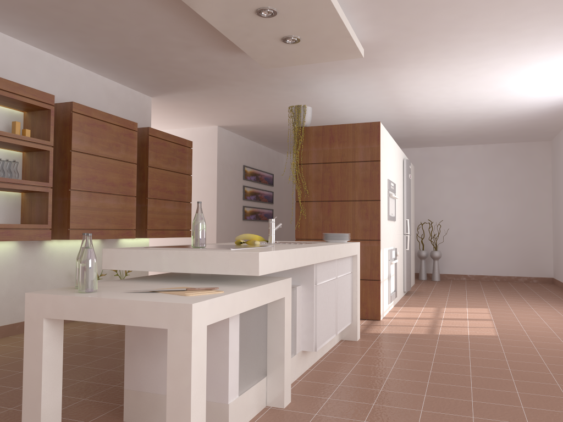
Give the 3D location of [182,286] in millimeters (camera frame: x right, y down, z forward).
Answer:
(-431, 329, 2120)

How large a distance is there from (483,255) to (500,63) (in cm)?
504

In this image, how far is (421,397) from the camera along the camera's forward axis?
2.61 metres

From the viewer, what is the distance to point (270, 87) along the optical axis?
5462mm

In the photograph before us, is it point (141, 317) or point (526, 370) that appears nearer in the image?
point (141, 317)

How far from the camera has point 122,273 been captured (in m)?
5.40

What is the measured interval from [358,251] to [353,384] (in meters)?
1.39

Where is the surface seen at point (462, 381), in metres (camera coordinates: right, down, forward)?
(1.08, 1.02, 2.91)

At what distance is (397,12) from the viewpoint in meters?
3.59

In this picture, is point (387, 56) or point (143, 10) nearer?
point (143, 10)

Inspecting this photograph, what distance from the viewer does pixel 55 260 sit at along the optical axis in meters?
4.51

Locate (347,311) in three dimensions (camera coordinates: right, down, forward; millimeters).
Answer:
(516, 781, 3794)

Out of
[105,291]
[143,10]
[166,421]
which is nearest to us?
[166,421]

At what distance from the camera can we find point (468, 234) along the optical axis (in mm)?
8991

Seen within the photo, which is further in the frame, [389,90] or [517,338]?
[389,90]

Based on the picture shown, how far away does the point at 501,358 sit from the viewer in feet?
11.3

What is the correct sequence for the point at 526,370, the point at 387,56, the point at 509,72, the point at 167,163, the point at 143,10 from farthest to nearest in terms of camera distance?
1. the point at 167,163
2. the point at 509,72
3. the point at 387,56
4. the point at 143,10
5. the point at 526,370

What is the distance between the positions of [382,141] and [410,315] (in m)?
1.86

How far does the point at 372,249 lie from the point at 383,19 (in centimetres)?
220

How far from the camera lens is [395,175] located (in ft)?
19.8

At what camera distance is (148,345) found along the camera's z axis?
2233 mm

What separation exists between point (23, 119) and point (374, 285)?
3.54 metres

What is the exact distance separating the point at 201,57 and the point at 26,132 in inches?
65.1
